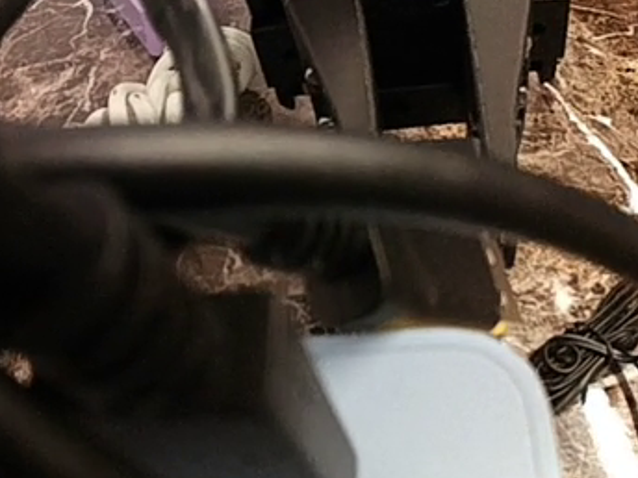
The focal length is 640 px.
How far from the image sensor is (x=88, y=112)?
0.328 metres

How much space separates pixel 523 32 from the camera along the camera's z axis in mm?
152

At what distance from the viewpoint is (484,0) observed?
155 millimetres

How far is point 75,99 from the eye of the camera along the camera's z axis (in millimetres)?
338

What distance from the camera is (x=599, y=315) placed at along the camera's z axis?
21.3 centimetres

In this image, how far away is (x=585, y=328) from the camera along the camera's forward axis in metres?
0.210

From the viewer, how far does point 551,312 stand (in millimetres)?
218

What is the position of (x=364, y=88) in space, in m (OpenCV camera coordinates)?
(0.011, -0.037, 0.155)

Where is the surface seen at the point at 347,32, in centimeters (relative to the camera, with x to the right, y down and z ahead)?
(0.8, -5.3, 15.8)

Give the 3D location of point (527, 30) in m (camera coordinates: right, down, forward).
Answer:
(0.055, -0.054, 0.154)

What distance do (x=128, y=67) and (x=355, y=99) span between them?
24.3 centimetres

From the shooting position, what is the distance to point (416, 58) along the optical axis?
7.45 inches

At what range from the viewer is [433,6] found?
0.568ft
